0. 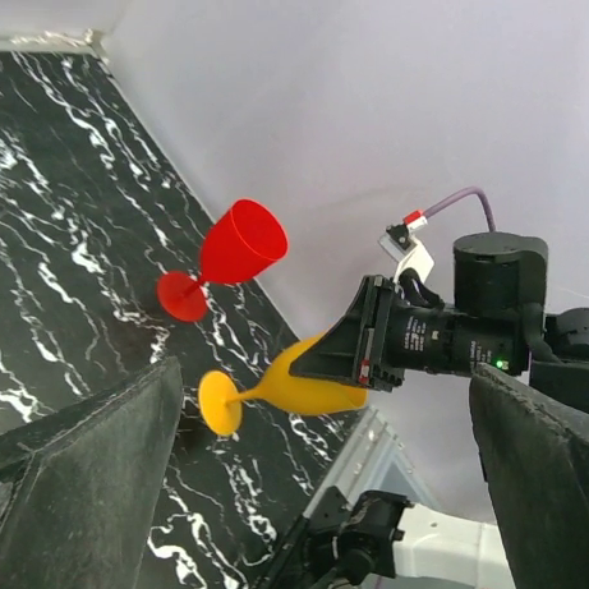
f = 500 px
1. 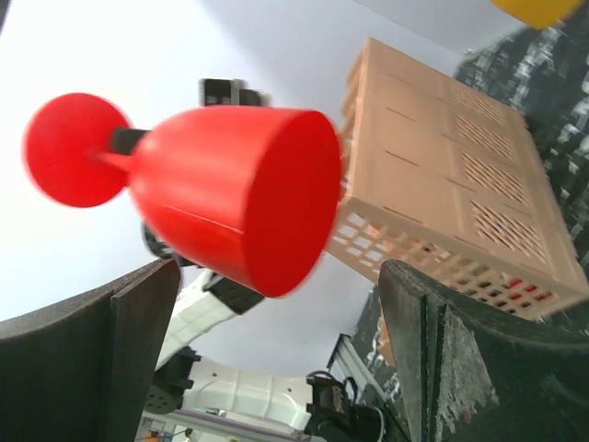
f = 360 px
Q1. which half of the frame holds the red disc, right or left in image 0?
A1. left

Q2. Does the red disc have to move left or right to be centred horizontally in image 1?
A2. right

